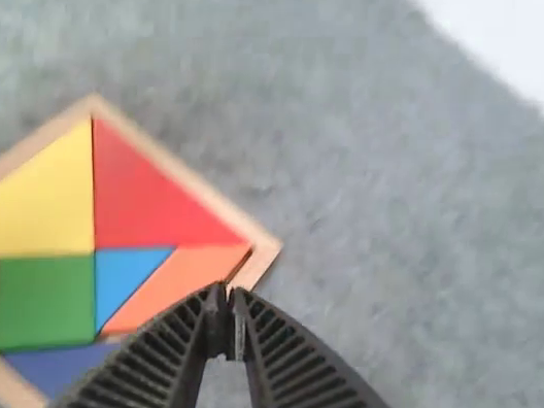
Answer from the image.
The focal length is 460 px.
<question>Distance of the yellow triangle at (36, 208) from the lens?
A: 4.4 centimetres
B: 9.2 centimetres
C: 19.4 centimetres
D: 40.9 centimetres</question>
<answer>C: 19.4 centimetres</answer>
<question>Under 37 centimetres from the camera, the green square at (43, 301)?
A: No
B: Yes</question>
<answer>B: Yes</answer>
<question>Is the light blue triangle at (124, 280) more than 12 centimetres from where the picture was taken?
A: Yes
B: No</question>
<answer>A: Yes</answer>
